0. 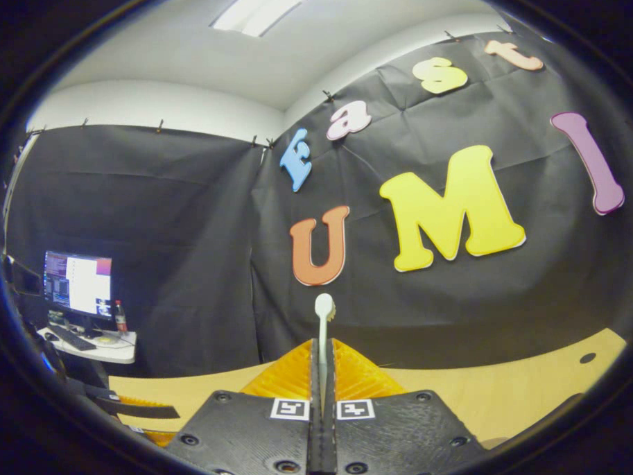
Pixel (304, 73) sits 1.73m from the camera.
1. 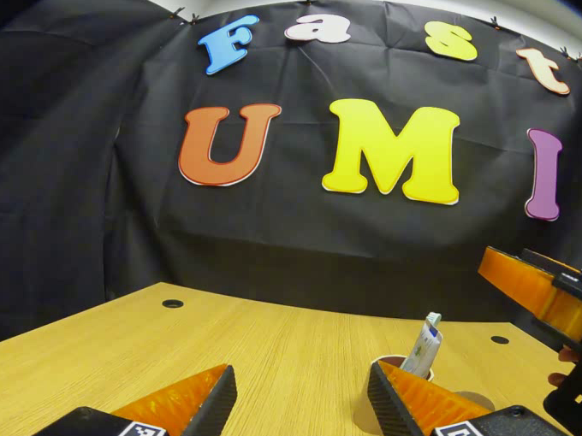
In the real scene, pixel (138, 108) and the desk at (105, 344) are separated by 0.79m, point to point.
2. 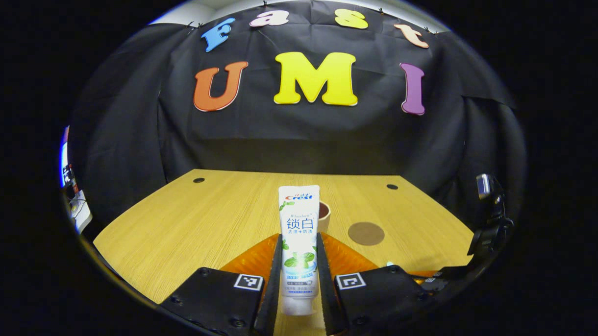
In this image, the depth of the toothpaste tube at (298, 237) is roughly 0.12m.
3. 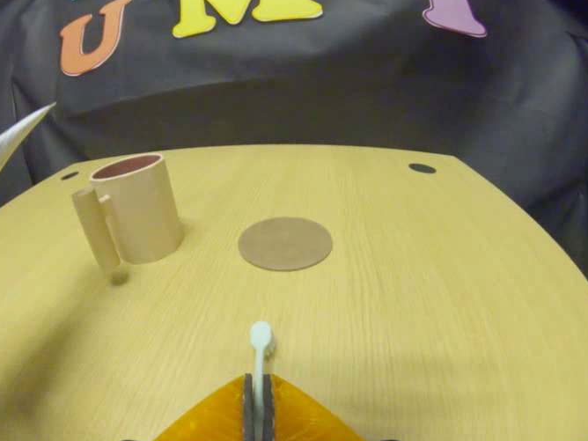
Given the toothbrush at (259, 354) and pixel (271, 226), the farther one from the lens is pixel (271, 226).
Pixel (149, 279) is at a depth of 0.24m.
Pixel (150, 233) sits 0.25m from the camera.
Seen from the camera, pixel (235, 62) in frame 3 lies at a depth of 0.57m.
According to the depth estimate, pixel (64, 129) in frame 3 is 0.72m from the camera.
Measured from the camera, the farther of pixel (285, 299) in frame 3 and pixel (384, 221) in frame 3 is pixel (384, 221) in frame 3.
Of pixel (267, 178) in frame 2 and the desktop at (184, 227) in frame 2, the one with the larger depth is pixel (267, 178) in frame 2.
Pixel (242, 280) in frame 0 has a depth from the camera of 1.27m.
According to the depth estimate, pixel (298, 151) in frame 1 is 0.70m from the camera.
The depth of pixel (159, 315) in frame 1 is 0.49m.
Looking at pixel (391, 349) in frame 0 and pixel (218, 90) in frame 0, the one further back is pixel (218, 90) in frame 0.
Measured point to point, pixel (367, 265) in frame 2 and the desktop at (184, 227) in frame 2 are 0.41m apart.
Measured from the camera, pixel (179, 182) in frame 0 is 1.15m away.
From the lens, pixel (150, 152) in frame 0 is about 1.03m away.
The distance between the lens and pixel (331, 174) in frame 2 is 0.70m.
